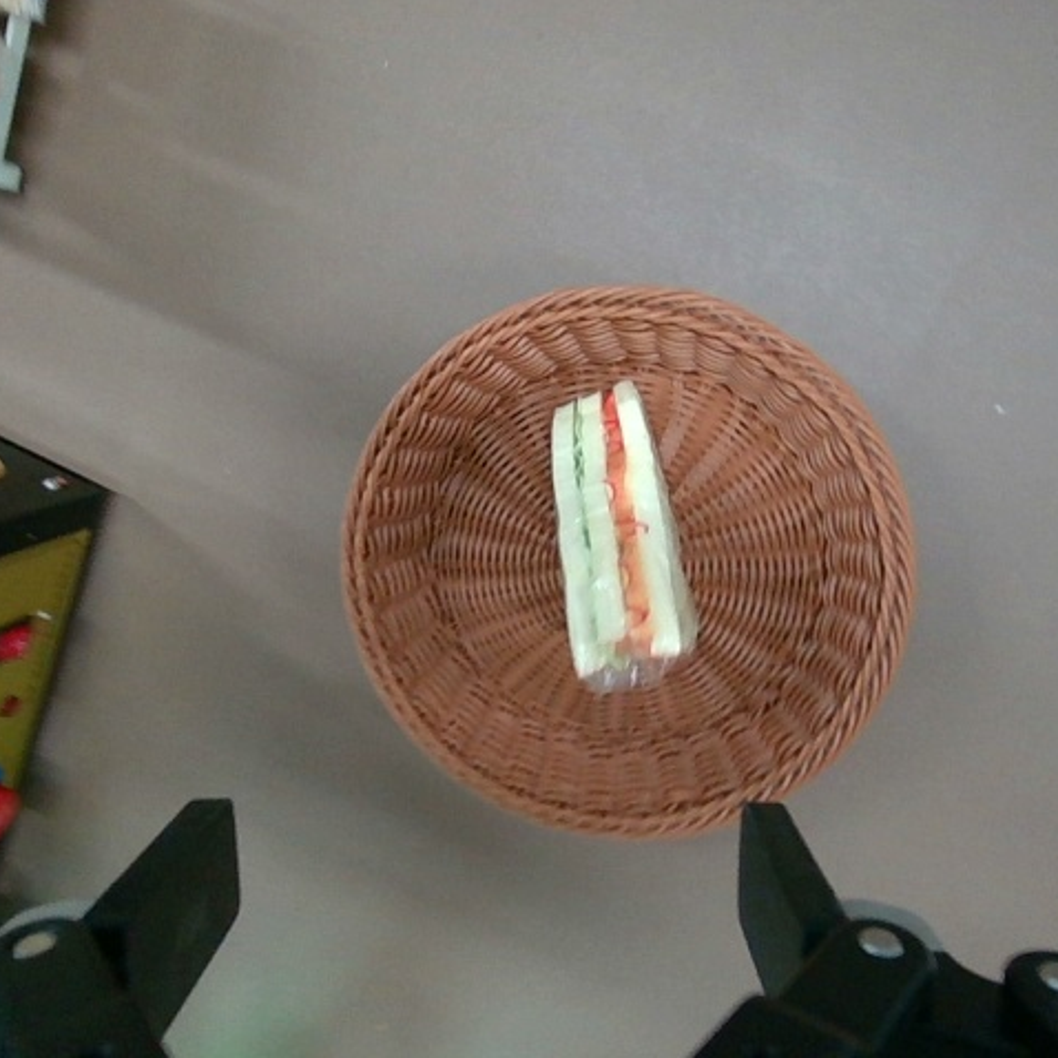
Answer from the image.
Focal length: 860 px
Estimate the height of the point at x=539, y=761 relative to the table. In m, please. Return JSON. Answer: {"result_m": 0.034}
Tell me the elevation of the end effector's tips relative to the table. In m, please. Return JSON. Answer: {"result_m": 0.333}
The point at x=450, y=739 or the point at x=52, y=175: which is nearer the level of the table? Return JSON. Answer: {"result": "point at x=52, y=175"}
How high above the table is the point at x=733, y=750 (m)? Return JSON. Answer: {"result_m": 0.033}
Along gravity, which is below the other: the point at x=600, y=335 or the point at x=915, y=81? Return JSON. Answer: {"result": "point at x=915, y=81"}
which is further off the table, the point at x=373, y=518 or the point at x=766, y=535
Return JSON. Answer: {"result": "point at x=373, y=518"}
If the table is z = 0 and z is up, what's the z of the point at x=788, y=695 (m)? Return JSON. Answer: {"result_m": 0.026}
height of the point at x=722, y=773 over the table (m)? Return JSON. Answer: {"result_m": 0.040}
